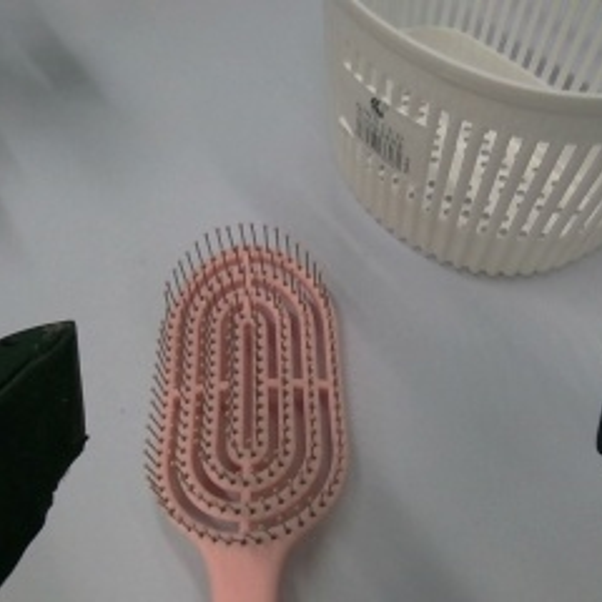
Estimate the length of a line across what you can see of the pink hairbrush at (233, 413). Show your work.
True size ~ 7.2 cm
Edges: (154, 413), (342, 413)
Apparent size = 342 - 154 = 188 px
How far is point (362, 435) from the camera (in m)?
0.208
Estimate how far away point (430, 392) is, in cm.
21.5
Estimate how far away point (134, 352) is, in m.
0.233
